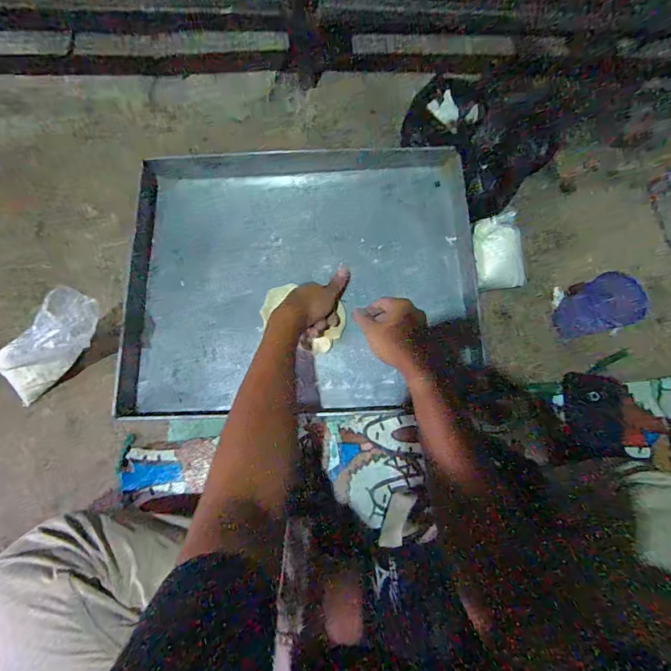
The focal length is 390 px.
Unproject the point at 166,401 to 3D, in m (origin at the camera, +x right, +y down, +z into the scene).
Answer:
(-0.242, 0.095, 0.559)

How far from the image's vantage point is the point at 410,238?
633 millimetres

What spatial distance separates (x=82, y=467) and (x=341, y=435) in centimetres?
37.9

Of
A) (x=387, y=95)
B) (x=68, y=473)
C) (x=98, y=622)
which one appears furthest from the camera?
(x=387, y=95)

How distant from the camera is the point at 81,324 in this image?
476mm

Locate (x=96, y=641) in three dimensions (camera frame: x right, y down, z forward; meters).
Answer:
(-0.219, 0.281, 0.356)

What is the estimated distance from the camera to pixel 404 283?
0.619m

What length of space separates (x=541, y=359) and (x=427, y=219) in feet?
0.910

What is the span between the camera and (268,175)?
2.144 ft

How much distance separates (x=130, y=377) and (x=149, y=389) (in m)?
0.033

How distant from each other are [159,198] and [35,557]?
0.498 m

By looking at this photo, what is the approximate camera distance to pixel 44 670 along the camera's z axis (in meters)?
0.349

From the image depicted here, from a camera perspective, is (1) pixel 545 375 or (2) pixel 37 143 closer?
(1) pixel 545 375

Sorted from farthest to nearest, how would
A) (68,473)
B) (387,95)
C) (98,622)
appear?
(387,95), (68,473), (98,622)

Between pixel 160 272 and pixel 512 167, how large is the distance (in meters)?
0.563

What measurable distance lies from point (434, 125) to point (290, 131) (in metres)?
0.248

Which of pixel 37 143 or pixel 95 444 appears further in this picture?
pixel 37 143

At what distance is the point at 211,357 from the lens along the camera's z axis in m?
0.591

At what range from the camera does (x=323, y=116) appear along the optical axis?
690mm

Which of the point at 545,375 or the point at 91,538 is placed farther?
the point at 545,375

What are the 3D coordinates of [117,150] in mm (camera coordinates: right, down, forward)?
(-377, -320, 674)

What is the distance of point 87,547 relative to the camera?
387 millimetres

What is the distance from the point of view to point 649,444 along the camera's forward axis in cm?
55.6
